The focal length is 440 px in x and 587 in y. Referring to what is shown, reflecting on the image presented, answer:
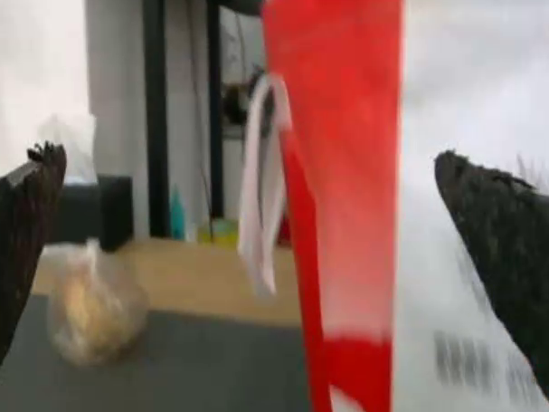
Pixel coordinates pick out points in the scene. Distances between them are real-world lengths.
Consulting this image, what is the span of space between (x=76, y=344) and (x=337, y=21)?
0.417 metres

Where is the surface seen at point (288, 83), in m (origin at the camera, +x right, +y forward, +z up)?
(0.007, 0.214, 0.044)

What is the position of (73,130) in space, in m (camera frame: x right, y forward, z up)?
(-0.382, 0.795, 0.106)

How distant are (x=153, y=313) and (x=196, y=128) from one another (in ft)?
2.797

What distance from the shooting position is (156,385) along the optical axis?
1.584 feet

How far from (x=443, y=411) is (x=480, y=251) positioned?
8.9 cm

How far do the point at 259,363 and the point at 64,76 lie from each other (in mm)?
630

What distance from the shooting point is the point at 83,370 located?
0.497 metres

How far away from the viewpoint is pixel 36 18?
0.847 m

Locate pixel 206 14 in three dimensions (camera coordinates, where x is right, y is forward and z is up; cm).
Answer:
(-22.2, 141.3, 47.1)

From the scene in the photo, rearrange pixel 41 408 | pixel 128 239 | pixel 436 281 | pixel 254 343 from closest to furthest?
pixel 436 281, pixel 41 408, pixel 254 343, pixel 128 239

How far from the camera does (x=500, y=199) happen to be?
10.8cm

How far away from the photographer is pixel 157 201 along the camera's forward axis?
101.7cm

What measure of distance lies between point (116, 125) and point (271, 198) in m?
0.789

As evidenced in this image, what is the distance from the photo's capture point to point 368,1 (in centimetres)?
17.8

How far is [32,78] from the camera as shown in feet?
2.851

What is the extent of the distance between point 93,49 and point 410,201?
84.5cm

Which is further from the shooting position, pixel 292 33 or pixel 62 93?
pixel 62 93

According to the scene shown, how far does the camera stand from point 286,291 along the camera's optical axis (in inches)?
27.15

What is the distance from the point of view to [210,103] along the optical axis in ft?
4.822

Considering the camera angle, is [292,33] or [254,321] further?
[254,321]

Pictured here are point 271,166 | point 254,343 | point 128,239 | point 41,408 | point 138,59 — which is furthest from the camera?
point 138,59

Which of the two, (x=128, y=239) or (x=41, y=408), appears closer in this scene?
(x=41, y=408)
